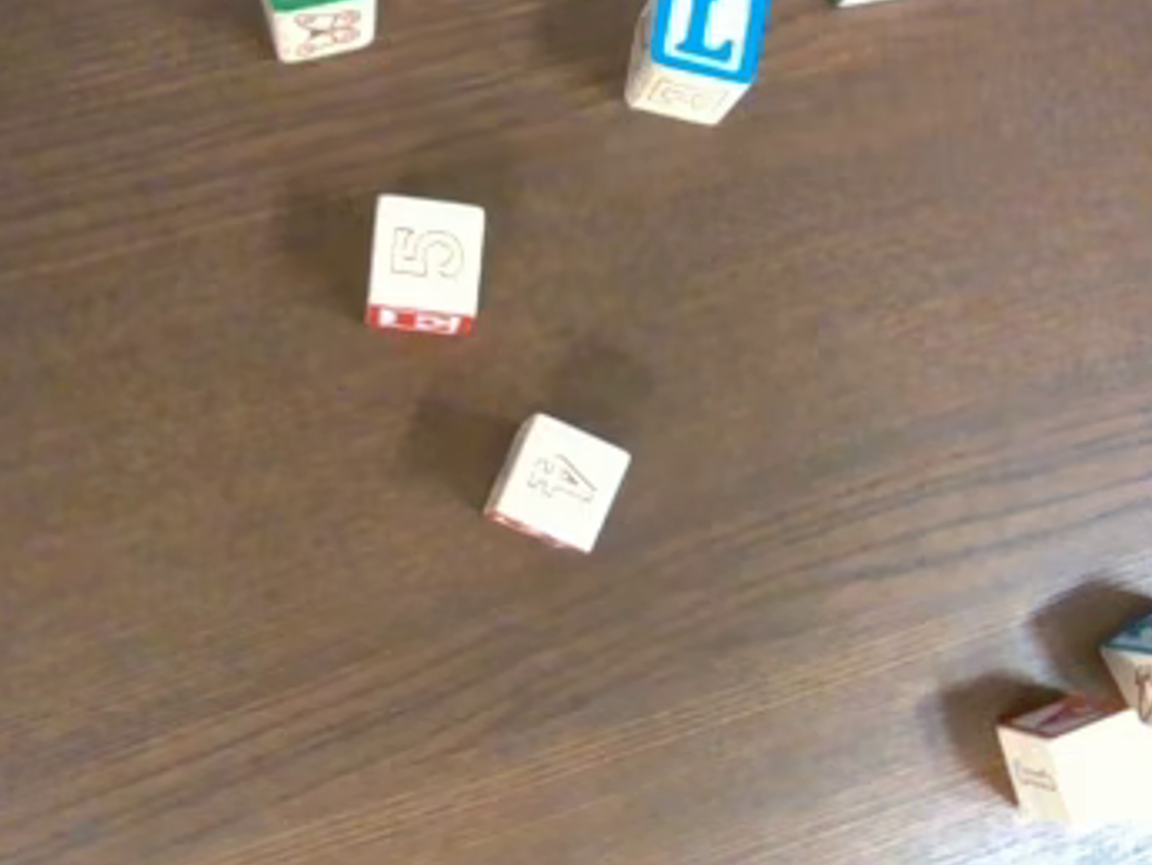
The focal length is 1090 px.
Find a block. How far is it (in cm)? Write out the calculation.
Location: (702, 25)
Edges: (636, 32), (760, 56)
Size in pixels = √((760 − 636)² + (56 − 32)²) = 126 px
Physical size ≈ 3.6 cm
Depth = focal length × physical size / size in pixels = 1090 × 3.6 / 126 = 31.1 cm
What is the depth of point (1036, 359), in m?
0.354
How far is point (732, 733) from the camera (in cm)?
34.2
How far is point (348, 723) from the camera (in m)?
0.327
